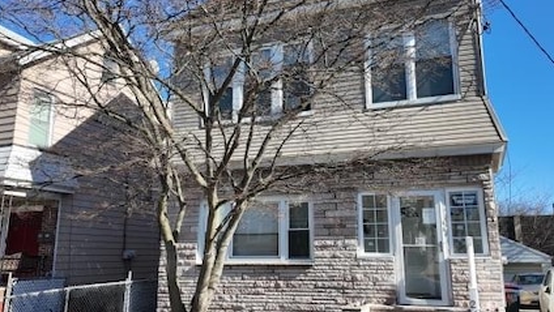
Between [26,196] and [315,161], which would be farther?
[26,196]

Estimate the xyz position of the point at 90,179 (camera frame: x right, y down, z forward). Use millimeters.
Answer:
(-5483, 690, 14711)

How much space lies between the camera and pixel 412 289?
930 cm

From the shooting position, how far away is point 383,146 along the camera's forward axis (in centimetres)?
963

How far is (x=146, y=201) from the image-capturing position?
11596mm

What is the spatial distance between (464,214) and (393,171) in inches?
59.1

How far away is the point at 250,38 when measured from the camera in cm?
696

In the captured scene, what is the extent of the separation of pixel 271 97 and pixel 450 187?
3.81 metres

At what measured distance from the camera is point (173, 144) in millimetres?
7079

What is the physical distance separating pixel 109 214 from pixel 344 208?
8.47 metres

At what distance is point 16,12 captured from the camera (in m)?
6.90

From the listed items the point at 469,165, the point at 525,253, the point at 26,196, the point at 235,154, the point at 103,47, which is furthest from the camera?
the point at 525,253

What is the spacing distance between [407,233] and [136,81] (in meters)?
5.74

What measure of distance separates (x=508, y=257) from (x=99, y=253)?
21436 mm

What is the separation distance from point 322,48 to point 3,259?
10799 millimetres

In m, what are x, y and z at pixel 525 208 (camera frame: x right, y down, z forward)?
(22.53, 4.72, 44.44)

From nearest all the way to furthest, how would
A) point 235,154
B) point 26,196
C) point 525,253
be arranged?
point 235,154, point 26,196, point 525,253

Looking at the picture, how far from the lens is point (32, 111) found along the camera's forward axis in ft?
44.7

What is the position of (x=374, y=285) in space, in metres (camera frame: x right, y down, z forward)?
(1.85, 2.45, 9.38)

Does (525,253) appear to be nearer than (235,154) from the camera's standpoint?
No

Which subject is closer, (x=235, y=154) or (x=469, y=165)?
(x=469, y=165)

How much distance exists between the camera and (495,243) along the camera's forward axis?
872 centimetres

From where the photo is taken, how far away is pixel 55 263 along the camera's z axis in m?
13.4
